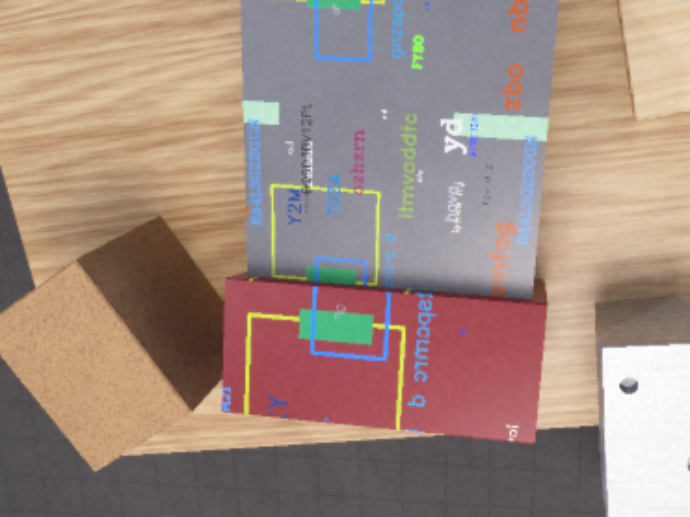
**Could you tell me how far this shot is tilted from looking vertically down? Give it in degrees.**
20

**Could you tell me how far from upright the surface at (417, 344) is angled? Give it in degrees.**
80

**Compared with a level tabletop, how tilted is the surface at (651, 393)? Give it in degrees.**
0

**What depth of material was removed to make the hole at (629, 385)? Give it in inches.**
0.3

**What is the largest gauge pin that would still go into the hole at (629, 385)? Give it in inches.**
0.3

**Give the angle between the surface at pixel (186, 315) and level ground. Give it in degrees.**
90

